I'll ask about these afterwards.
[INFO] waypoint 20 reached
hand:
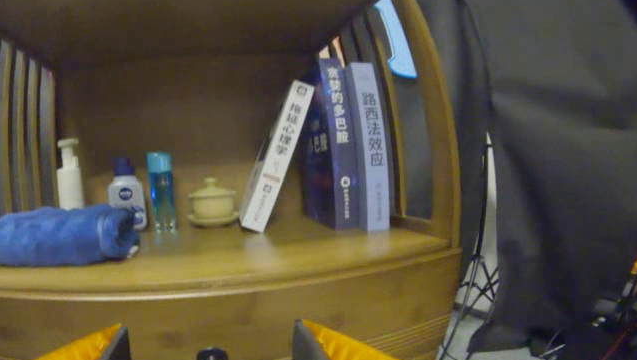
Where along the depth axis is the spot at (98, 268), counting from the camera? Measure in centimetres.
Estimated at 26.5 centimetres.
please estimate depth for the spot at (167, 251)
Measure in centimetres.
The camera is 34.5 centimetres from the spot at (167, 251).
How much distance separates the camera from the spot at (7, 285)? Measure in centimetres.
Depth: 18.3 centimetres.
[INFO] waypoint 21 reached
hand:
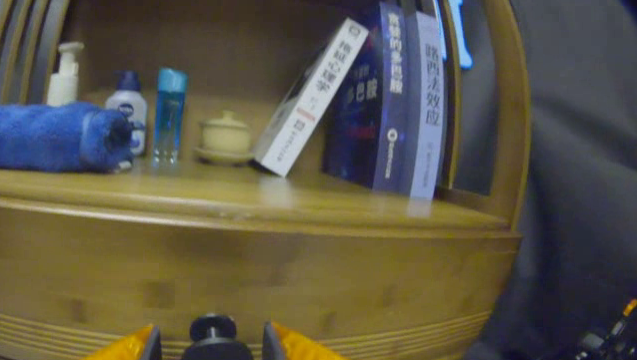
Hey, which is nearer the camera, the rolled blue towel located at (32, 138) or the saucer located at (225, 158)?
It's the rolled blue towel.
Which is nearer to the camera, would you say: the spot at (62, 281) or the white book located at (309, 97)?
The spot at (62, 281) is nearer the lens.
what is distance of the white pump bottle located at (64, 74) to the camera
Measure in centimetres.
Roughly 32.9 centimetres.
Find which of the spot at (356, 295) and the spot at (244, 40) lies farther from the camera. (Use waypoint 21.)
The spot at (244, 40), by depth.
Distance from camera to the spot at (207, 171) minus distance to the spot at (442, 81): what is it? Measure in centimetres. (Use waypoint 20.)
About 25.0 centimetres.
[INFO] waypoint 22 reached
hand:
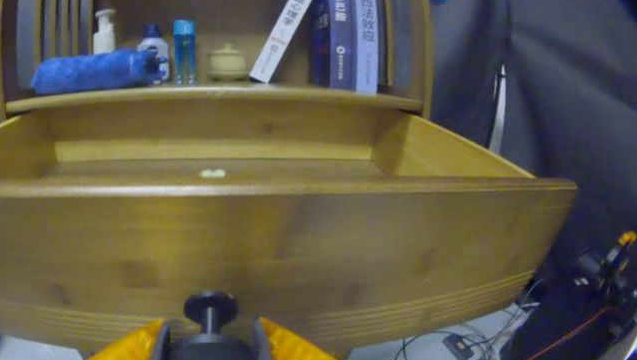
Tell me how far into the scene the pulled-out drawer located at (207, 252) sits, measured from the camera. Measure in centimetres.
The depth is 14.1 centimetres.
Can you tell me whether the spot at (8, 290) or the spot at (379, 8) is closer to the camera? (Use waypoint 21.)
The spot at (8, 290) is the nearer one.
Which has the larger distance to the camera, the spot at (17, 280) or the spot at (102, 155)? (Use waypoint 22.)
The more distant is the spot at (102, 155).
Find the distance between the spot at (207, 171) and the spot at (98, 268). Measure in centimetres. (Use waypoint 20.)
Around 35.2 centimetres.
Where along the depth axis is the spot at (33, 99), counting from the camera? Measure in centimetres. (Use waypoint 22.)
27.6 centimetres or so.
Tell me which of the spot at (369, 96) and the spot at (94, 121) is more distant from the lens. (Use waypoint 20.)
The spot at (94, 121) sits farther back.
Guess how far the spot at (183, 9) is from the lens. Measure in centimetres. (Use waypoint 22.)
The spot at (183, 9) sits about 57.5 centimetres away.
